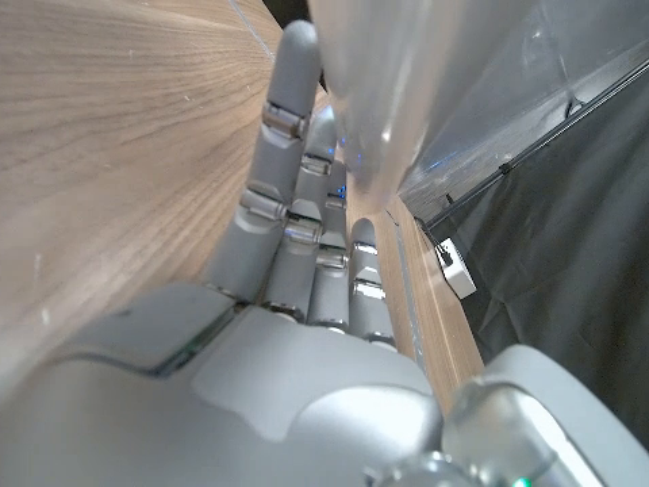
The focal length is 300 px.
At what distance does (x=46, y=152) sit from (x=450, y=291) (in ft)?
2.16

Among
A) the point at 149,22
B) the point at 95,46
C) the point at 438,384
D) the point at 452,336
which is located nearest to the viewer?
the point at 95,46

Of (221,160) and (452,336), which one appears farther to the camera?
(452,336)

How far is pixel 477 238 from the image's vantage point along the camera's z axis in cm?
78.3

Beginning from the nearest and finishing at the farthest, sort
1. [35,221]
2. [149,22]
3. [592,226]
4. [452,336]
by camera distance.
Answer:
1. [35,221]
2. [149,22]
3. [452,336]
4. [592,226]

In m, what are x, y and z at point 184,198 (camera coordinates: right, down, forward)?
(-0.073, -0.022, 0.174)

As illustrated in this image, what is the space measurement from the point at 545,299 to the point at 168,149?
64.3 cm

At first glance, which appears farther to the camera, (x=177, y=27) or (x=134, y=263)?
(x=177, y=27)

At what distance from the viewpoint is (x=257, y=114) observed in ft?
1.08

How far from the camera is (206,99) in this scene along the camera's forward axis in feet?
0.84

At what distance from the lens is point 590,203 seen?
0.59 meters

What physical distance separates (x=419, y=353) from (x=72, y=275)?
11.36 inches

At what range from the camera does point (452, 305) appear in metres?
0.58

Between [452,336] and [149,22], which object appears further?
[452,336]

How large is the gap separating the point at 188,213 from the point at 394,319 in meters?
0.21

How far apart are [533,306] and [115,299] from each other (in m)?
0.66

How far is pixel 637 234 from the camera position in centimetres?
48.1

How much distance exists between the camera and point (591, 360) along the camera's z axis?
41.2cm

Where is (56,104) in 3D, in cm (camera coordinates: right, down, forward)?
(-11.3, -5.4, 14.7)

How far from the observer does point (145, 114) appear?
0.621ft

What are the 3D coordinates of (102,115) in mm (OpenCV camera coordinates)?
(-106, -57, 163)

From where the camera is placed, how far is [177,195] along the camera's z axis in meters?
0.17

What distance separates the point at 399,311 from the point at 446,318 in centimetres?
20.7
